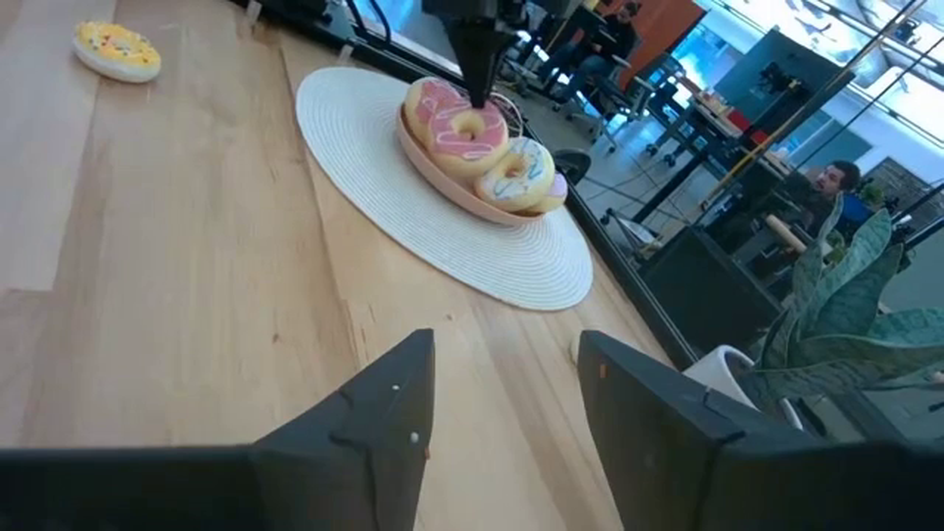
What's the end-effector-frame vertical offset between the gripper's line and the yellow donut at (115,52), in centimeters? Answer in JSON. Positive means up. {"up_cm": 8.0}
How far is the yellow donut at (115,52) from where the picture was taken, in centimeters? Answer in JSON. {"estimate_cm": 31.2}
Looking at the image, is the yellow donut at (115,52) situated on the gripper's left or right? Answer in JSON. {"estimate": "left"}
